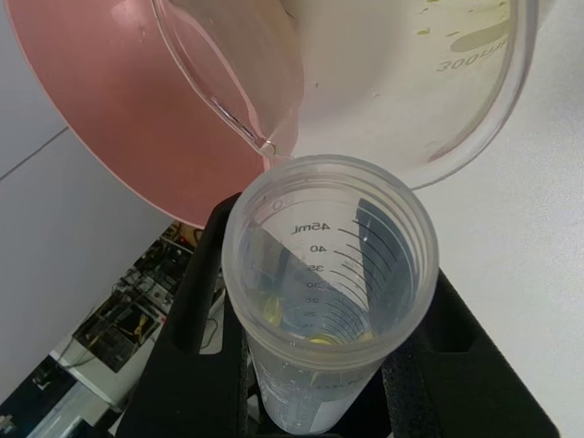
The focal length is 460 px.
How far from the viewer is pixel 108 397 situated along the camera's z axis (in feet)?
7.529

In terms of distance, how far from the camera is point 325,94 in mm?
246

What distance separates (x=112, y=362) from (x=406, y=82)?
2517mm

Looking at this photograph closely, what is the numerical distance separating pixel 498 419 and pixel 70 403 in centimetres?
290.4

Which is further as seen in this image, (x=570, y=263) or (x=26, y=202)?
(x=26, y=202)

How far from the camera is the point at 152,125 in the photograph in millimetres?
269

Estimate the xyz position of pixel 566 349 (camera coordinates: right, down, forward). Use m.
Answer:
(0.161, 0.076, 0.277)

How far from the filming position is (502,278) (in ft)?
0.872

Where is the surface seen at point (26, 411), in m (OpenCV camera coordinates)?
(-1.737, 1.258, 2.904)

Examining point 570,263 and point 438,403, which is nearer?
point 438,403

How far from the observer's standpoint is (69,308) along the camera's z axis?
613mm

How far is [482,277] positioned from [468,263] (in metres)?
0.012

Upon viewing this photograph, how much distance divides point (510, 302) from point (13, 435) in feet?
11.813

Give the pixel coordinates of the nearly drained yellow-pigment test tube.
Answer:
(326, 287)

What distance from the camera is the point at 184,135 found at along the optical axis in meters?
0.271

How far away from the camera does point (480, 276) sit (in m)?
0.275

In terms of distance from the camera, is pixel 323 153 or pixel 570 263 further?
pixel 323 153

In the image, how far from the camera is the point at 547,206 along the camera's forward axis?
217mm
